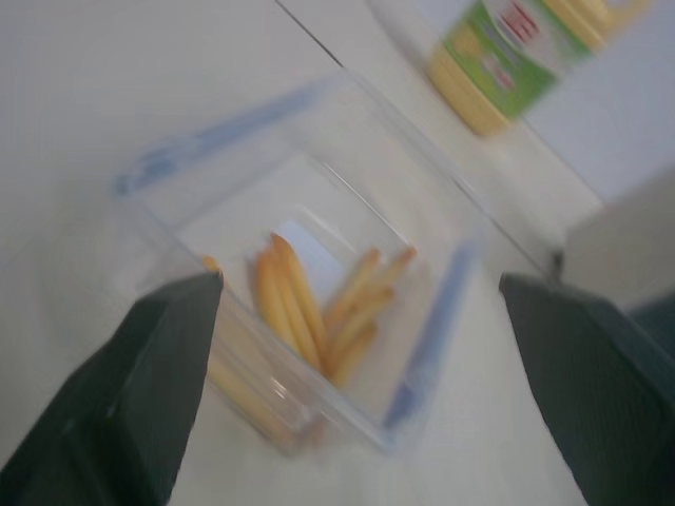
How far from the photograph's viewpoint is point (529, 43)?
35.8 cm

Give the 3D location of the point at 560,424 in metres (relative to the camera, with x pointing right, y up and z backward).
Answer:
(0.040, -0.031, -0.074)

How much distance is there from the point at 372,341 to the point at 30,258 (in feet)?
0.461

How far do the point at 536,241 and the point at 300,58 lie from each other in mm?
246

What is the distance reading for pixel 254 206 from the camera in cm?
21.1

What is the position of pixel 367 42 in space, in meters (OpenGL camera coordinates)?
(0.027, 0.195, -0.379)

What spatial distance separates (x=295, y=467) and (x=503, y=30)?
39.0 centimetres

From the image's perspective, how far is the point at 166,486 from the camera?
0.070 m

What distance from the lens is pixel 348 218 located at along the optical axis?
246 millimetres

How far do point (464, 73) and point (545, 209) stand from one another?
15.5 centimetres

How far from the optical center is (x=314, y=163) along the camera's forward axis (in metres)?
0.255

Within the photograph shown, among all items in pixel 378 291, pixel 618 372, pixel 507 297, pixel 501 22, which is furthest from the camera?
pixel 501 22

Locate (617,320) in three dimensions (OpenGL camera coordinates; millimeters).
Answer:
(46, -11, -67)

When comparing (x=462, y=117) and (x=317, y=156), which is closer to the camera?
(x=317, y=156)

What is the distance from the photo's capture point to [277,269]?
0.188 meters

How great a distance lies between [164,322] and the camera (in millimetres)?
69

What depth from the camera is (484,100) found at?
1.327ft

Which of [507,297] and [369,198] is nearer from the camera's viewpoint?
[507,297]

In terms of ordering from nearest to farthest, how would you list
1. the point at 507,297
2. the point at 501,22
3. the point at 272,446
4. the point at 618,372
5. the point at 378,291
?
the point at 618,372
the point at 507,297
the point at 272,446
the point at 378,291
the point at 501,22

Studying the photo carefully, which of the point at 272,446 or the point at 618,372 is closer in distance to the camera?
the point at 618,372

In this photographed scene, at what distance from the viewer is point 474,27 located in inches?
15.44

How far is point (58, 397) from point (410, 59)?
1.383 feet
